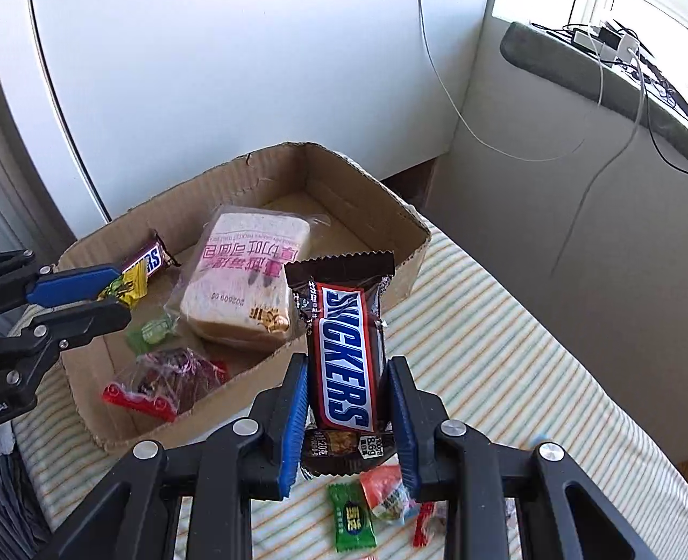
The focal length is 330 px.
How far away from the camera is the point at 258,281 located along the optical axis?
21.0 cm

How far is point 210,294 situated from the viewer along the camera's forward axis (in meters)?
0.205

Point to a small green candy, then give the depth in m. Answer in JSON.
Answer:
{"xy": [152, 331], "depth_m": 0.221}

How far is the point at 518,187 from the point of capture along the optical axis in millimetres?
539

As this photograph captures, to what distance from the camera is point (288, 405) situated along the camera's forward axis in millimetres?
88

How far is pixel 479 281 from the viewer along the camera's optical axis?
0.928ft

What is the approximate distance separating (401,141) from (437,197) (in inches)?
9.61

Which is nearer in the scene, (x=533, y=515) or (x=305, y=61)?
(x=533, y=515)

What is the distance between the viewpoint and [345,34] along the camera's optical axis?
311 millimetres

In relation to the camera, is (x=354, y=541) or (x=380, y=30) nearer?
(x=354, y=541)

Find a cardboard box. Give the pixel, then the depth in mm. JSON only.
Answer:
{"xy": [354, 194], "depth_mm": 284}

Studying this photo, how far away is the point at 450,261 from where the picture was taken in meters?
0.294

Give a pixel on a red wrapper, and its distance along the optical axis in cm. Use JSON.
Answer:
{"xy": [426, 523], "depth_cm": 16.2}

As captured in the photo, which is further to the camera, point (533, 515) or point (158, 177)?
point (158, 177)

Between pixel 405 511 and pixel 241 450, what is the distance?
0.481ft

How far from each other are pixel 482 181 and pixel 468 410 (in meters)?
0.524

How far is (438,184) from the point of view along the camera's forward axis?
713mm

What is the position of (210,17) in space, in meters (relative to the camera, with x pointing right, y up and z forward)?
(-0.120, 0.238, 0.212)

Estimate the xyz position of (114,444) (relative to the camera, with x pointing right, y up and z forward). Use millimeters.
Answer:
(-119, -85, 126)

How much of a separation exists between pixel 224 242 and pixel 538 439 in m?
0.281

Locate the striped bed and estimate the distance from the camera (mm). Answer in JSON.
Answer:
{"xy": [531, 372], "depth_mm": 232}

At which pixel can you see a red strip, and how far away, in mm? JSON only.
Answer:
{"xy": [165, 380], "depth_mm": 159}
